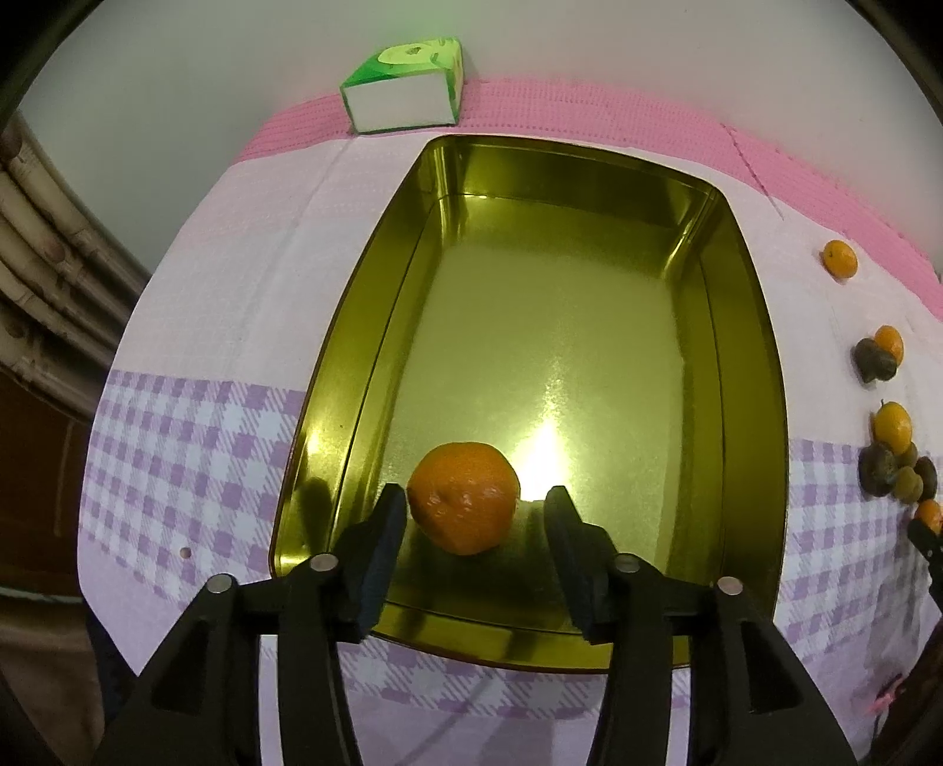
The width across the orange works out to 38 mm.
Going straight from the orange at pixel (464, 498) to the gold tin at pixel (761, 377) covers 132 mm.
